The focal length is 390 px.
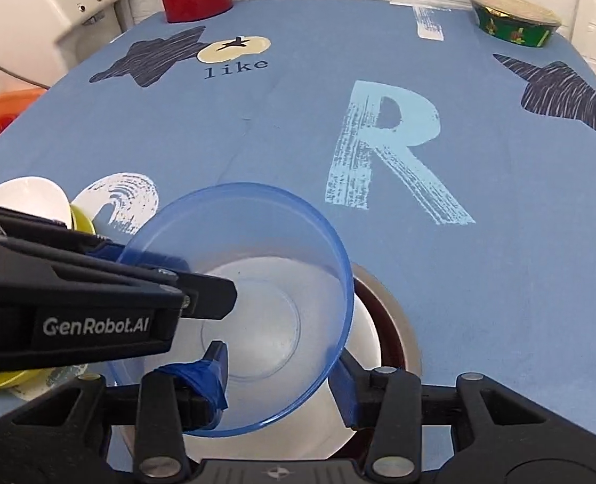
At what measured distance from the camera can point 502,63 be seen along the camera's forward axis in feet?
1.505

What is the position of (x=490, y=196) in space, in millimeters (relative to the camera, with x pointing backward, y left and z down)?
(-295, -156, -37)

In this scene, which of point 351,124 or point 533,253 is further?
point 351,124

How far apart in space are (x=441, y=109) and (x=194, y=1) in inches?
21.07

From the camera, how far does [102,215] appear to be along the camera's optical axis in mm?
320

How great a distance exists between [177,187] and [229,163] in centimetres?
5.0

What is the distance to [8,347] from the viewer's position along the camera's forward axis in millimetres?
61

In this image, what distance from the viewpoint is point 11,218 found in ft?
0.420

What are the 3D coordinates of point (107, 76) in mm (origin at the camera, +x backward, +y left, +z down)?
(-528, 290, -259)

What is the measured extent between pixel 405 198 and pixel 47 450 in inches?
11.35

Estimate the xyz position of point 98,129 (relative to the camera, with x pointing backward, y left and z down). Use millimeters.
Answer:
(-420, 236, -136)

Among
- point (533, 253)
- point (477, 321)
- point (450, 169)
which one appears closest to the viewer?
point (477, 321)

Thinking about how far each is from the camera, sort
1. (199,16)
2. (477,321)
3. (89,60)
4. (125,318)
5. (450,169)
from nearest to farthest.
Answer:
(125,318), (477,321), (450,169), (89,60), (199,16)

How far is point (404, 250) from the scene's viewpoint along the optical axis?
0.269 m

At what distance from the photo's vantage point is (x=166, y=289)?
0.107 metres

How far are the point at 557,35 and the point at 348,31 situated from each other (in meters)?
0.420

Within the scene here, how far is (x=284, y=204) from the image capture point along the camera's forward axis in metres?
0.150

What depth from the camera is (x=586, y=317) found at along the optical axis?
0.715 feet

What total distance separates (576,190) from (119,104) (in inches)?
20.56

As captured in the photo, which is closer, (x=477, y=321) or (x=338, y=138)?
(x=477, y=321)

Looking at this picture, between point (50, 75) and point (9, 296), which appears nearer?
point (9, 296)

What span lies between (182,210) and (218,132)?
0.820ft

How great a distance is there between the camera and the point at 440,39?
514 mm
